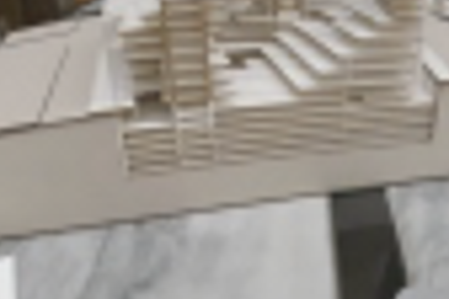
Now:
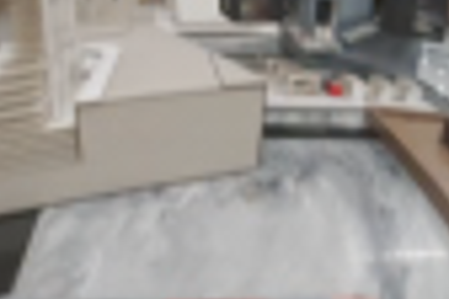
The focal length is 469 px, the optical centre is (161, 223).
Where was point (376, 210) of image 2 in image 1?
out of view
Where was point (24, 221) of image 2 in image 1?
[370, 200]
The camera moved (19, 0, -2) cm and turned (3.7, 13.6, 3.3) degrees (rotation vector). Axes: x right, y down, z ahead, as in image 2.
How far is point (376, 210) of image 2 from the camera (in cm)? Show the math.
Match in image 1: out of view, so can't triangulate
Estimated depth ~ 37.7 cm
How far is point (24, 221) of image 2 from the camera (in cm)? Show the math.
Match in image 1: (370, 200)
Lens distortion: too large to triangulate
Estimated depth ~ 37.3 cm
